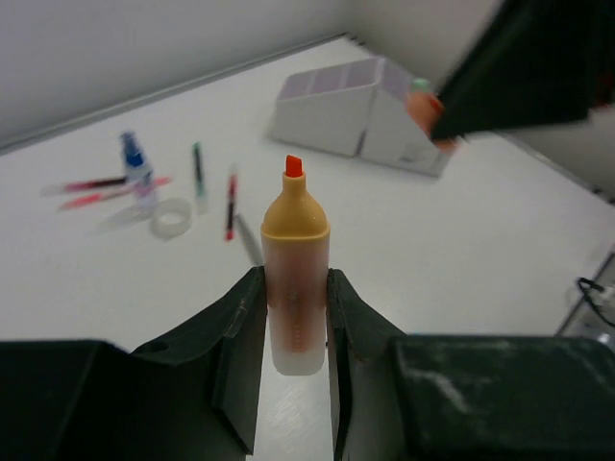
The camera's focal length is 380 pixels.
> Depth estimate for the orange highlighter seen at (295, 240), please. Give it in centimetres.
Estimated at 12.0 cm.
> Please report the distance between the lens and the blue-capped bottle seen at (135, 168). Give it in centimetres.
43.9 cm.
> What's the distance from my viewpoint to the white organiser seen at (345, 111), in centimetres?
55.9 cm, roughly.
> At what distance from the camera does the bench seen at (462, 250) appear, in centimetres?
About 52.1 cm from the camera.
